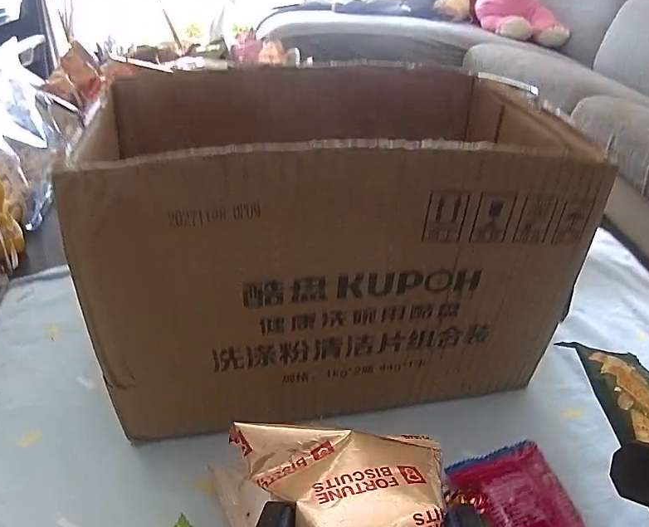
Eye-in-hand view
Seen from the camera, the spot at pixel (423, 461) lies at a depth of 125 millimeters.
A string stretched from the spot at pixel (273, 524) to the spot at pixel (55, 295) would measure 313 millimeters.
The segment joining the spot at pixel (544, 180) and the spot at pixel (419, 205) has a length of 54 millimeters.
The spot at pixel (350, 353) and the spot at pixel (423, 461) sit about 108 millimeters from each other.
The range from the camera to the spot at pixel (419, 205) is 191 millimeters.
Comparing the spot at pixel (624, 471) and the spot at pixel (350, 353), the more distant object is the spot at pixel (350, 353).
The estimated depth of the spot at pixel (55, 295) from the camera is 344 millimeters.
